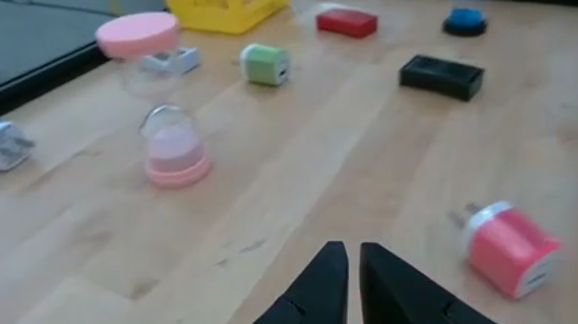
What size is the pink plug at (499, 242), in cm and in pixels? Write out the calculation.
Real size: about 4.2 cm
Edges: (469, 219), (546, 278)
Size in the image = sqrt((546 - 469)^2 + (278 - 219)^2) = 97 px
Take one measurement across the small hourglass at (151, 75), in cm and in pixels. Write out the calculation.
Real size: about 10.5 cm
Edges: (131, 15), (188, 184)
Size in the image = sqrt((188 - 131)^2 + (184 - 15)^2) = 178 px
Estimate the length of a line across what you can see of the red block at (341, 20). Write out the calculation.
Real size: about 6.5 cm
Edges: (318, 15), (375, 28)
Size in the image = sqrt((375 - 318)^2 + (28 - 15)^2) = 58 px
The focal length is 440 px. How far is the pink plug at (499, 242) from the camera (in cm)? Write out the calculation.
Distance from the camera = focal length * real size / size in the image = 440 * 4.2 / 97 = 19.1 cm
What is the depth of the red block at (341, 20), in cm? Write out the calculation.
Distance from the camera = focal length * real size / size in the image = 440 * 6.5 / 58 = 49.3 cm
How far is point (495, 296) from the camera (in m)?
0.205
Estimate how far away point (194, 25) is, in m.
0.508
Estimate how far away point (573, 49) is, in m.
0.414
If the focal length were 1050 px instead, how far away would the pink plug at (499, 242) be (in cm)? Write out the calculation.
Distance from the camera = focal length * real size / size in the image = 1050 * 4.2 / 97 = 45.5 cm
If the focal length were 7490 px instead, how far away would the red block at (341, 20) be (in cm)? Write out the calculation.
Distance from the camera = focal length * real size / size in the image = 7490 * 6.5 / 58 = 839.4 cm
